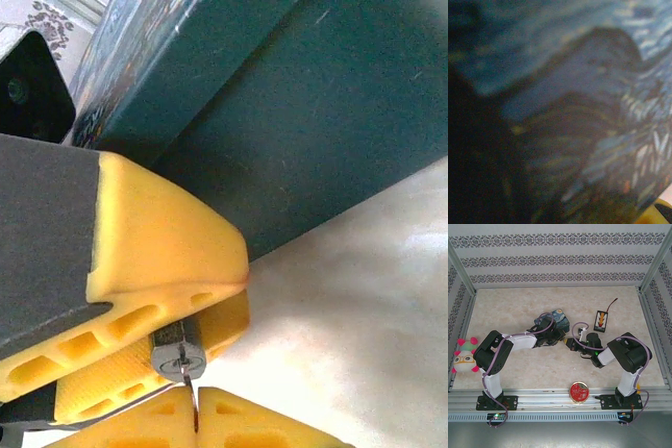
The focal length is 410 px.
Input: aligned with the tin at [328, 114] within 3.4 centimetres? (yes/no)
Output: No.
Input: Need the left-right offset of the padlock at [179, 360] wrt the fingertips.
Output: 0.4 centimetres left.
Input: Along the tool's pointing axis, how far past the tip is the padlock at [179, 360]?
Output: 1.1 centimetres.
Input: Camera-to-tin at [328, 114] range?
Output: 10.0 centimetres.
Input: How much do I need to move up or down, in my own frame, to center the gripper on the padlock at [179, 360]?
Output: 0.5 centimetres up.
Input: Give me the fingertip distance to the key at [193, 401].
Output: 1.2 centimetres.
